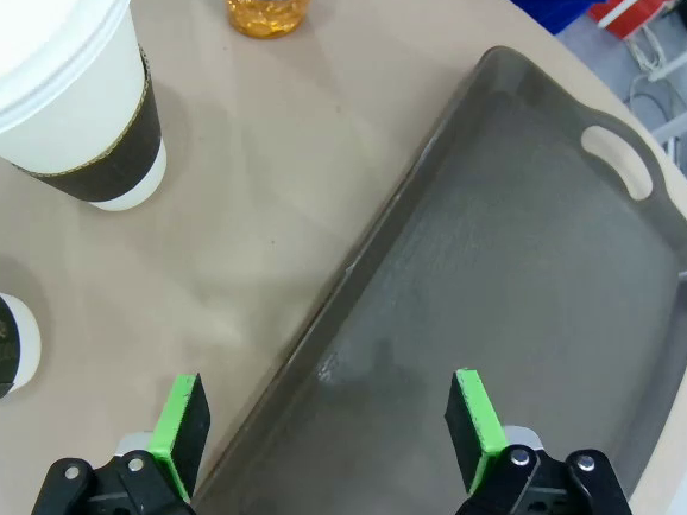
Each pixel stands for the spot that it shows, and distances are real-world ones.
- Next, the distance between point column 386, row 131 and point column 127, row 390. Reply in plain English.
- I'd say 9.0 in.
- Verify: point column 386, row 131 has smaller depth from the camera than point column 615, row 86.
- yes
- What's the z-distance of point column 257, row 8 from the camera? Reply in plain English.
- I'd estimate 9.1 in.
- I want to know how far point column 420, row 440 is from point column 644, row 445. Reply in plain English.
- Roughly 7.9 in in a straight line.
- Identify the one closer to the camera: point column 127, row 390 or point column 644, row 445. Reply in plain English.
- Point column 127, row 390 is nearer the lens.
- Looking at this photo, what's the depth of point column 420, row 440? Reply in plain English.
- 9.7 in, roughly.
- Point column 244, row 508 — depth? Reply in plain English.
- Maybe 8.7 in.
